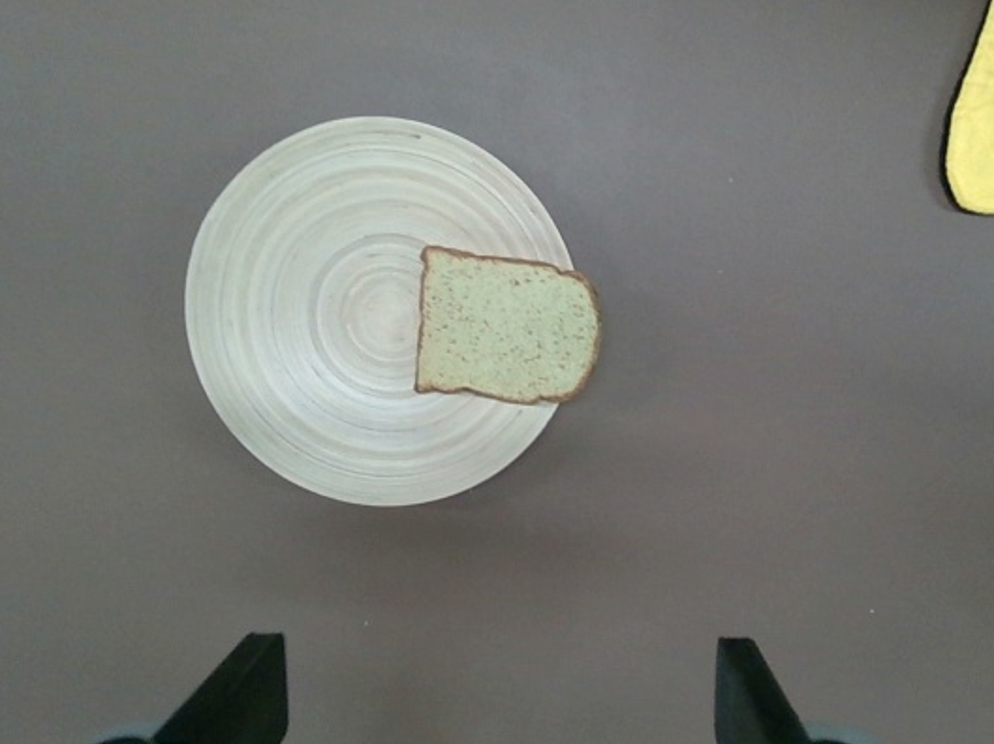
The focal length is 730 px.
[request] What's the bread's width?
a: 2.0 centimetres b: 3.8 centimetres c: 14.0 centimetres d: 7.3 centimetres
[reply] c
[request] What distance separates the bread from the camera?
a: 27.1 centimetres b: 80.1 centimetres c: 55.8 centimetres d: 38.9 centimetres
[reply] c
